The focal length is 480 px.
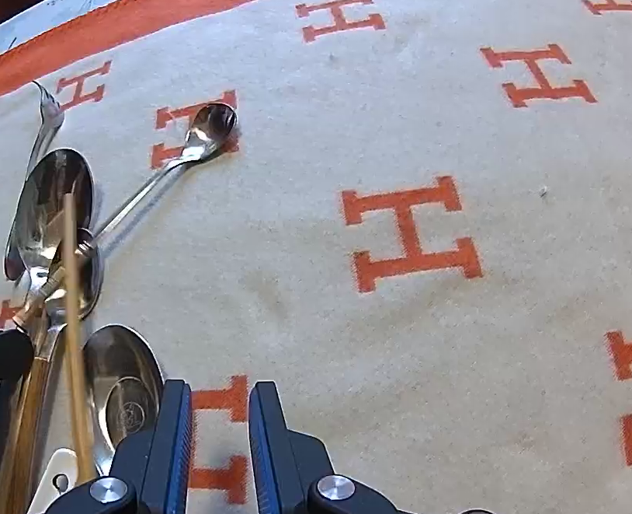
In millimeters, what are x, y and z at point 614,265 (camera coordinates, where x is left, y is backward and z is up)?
(-115, -155, -1)

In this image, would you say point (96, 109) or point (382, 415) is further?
point (96, 109)

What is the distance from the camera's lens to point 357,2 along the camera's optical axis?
0.842ft

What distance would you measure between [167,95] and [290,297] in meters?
0.150

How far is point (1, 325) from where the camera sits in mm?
199

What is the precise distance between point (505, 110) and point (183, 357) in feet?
0.573

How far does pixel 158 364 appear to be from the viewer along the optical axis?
0.173 meters

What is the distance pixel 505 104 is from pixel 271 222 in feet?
0.396

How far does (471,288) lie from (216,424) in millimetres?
102

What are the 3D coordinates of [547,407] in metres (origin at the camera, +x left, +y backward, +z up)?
(-0.078, -0.138, -0.047)

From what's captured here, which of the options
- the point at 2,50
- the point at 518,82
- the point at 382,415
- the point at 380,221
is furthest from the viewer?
the point at 2,50

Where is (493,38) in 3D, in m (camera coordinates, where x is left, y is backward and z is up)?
(-0.099, -0.222, 0.114)

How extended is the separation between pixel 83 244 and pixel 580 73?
0.257 m

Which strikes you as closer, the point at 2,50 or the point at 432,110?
the point at 432,110

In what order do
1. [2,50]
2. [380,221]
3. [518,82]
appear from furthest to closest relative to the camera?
[2,50], [518,82], [380,221]

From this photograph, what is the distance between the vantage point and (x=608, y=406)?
0.133 metres

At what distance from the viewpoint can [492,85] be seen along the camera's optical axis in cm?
20.6

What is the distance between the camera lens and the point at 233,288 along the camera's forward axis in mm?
183

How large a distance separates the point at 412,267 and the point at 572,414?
78 mm

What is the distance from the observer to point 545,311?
154 millimetres

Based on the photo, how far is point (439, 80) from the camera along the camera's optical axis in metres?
0.213

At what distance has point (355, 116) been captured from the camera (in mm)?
212

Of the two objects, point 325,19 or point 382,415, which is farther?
point 325,19
